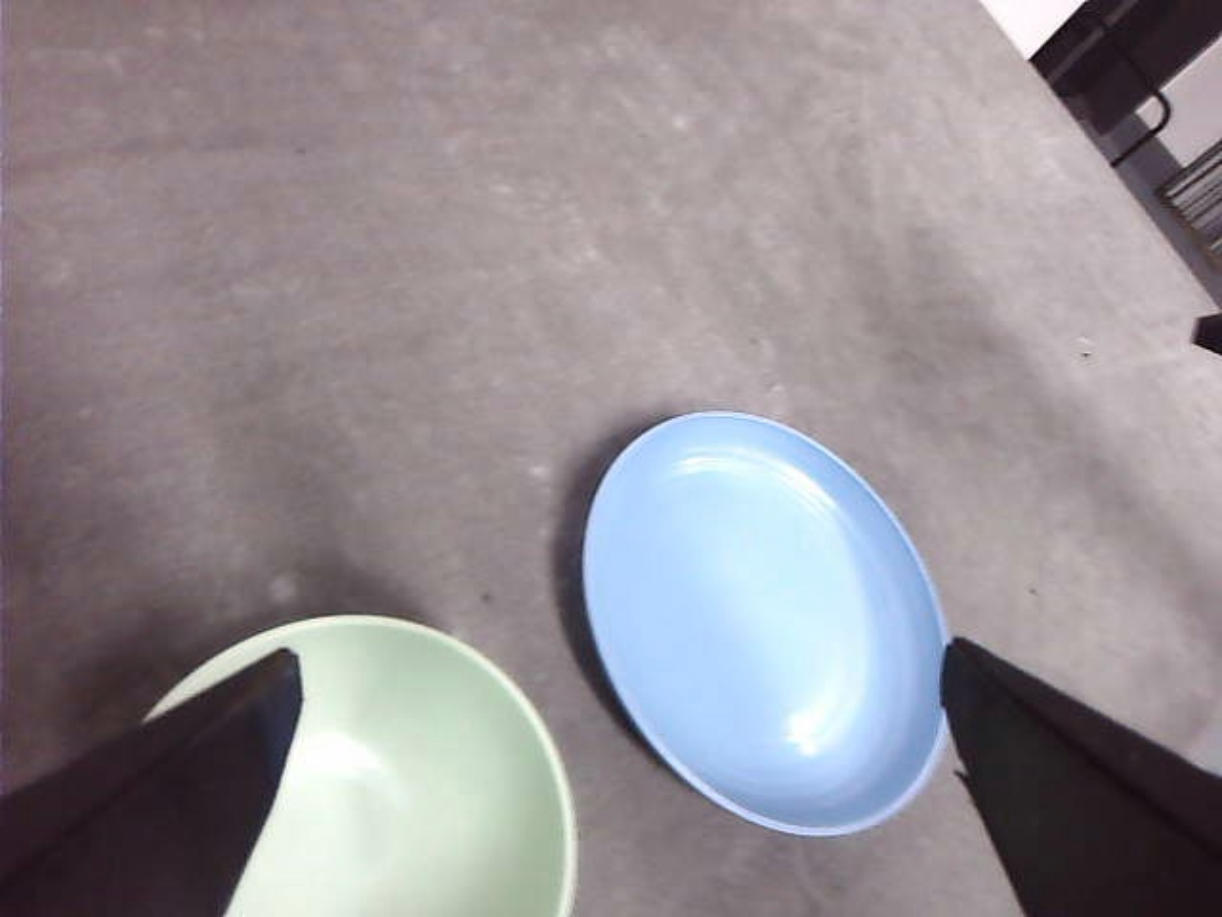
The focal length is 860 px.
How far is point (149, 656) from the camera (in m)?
0.299
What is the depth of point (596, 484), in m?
0.417
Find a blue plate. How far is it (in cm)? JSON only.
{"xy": [766, 619], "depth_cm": 41.7}
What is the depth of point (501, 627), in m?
0.362
